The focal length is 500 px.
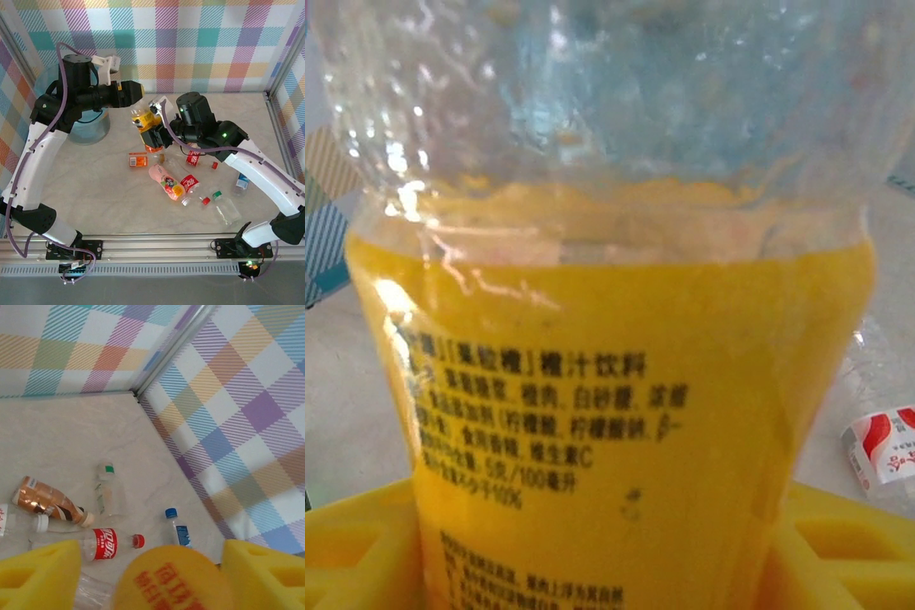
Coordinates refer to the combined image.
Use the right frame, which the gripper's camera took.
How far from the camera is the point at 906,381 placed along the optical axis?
457 millimetres

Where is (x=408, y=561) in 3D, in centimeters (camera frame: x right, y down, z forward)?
(-2.6, 3.4, 6.3)

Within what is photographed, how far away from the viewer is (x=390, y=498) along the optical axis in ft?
0.245

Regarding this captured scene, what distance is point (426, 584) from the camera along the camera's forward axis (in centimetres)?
6.9

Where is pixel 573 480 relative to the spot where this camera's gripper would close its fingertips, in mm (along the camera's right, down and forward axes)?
(1, -18, -42)

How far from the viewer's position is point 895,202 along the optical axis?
579 millimetres

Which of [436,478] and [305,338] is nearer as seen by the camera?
[436,478]

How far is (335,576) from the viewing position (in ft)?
0.184

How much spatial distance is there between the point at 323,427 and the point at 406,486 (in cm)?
51.8

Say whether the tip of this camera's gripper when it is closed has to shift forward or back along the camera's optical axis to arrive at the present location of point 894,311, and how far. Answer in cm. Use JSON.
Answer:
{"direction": "forward", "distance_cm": 40.7}

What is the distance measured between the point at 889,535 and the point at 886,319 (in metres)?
0.486

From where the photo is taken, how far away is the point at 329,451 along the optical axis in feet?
1.612

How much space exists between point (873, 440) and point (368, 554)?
0.395 meters

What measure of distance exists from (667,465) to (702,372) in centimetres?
1.0

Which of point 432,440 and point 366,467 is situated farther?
point 366,467

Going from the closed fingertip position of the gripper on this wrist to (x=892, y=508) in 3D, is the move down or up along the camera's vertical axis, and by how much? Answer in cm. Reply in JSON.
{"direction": "down", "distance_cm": 12.3}

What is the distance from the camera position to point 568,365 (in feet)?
0.159

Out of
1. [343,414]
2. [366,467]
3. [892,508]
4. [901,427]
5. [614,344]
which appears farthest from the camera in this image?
[343,414]

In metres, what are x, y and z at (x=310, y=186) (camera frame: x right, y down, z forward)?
(-0.366, -0.146, 0.585)

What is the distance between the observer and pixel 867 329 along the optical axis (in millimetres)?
492

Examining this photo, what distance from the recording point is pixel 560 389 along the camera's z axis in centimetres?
4.9

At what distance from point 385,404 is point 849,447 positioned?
44.1 centimetres

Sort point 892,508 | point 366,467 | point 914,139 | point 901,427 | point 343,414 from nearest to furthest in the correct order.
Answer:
1. point 901,427
2. point 892,508
3. point 366,467
4. point 343,414
5. point 914,139

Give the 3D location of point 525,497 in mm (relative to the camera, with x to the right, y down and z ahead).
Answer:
(-9, 20, 52)

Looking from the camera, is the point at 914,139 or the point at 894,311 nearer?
the point at 894,311

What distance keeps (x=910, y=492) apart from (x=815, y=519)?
40.9 cm

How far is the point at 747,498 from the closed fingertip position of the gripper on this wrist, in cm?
4.3
